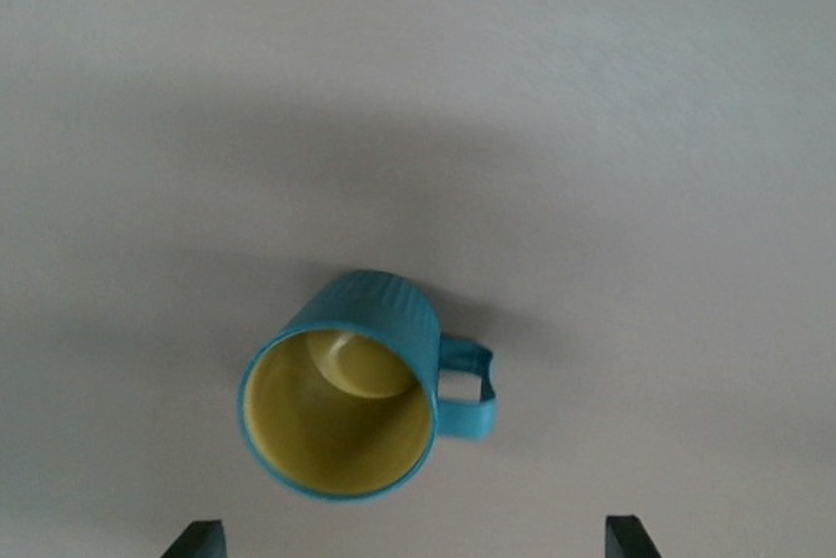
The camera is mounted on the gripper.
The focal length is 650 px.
Projected onto the approach axis, the distance from the fingertips to the cup at (347, 392) comes to eight inches.
Relative to the jaws, the side-to-side position of the cup at (347, 392) is two inches left.
